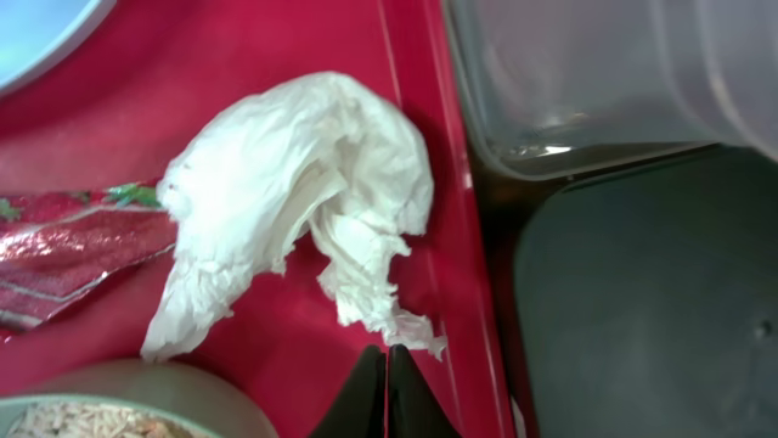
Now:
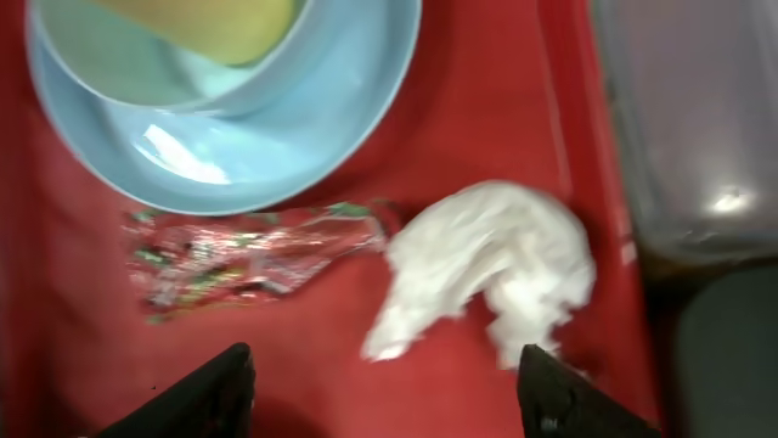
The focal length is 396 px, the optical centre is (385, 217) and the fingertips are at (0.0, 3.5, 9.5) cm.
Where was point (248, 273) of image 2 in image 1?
out of view
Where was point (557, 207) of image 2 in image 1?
[393, 106]
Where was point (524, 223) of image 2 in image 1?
[356, 127]
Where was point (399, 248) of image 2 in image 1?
[180, 183]
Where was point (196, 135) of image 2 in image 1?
out of view
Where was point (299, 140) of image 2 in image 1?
out of view
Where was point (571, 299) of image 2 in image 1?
[412, 228]
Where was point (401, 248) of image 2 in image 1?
[183, 182]
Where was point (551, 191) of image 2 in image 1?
[384, 95]
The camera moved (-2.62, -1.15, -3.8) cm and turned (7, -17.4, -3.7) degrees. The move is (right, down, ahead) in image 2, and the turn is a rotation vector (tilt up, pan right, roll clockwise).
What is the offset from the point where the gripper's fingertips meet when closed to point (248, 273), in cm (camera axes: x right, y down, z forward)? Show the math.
Same point in image 1: out of view, so can't triangulate
Depth by eye ~ 17.9 cm
Right of the camera = (x - centre x) * depth / focal length = (248 - 385) * 17.9 / 396 = -6.2 cm
Down from the camera = (y - centre y) * depth / focal length = (273 - 217) * 17.9 / 396 = 2.5 cm
From the fingertips = (right, down, depth) - fingertips = (-6.2, 2.5, 17.9) - (0.0, 3.5, 9.5) = (-6.2, -1.0, 8.4) cm
Would the fingertips close on that exact spot? no
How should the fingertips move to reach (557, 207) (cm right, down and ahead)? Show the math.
Same point in image 1: (393, 106)
Lens distortion: small
Without the rotation = (393, 106) rotated by (-7, 17.4, 3.7) degrees = (522, 157)
Shift in y = 157 - 207 = -50 px
Pixels from centre = 157 - 217 = -60 px
Depth = (focal length * move down - pixels from centre * move ahead) / shift = (396 * (-1.15) - (-60) * (-3.8)) / (-50) = (-455.4 - 228) / (-50) = -683.4 / (-50) = 13.7 cm
Right of the camera = (x - centre x) * depth / focal length = (557 - 385) * 13.7 / 396 = 6.0 cm
Down from the camera = (y - centre y) * depth / focal length = (207 - 217) * 13.7 / 396 = -0.3 cm
From the fingertips = (right, down, depth) - fingertips = (6.0, -0.3, 13.7) - (0.0, 3.5, 9.5) = (6.0, -3.8, 4.2) cm
Would the fingertips close on that exact spot? no
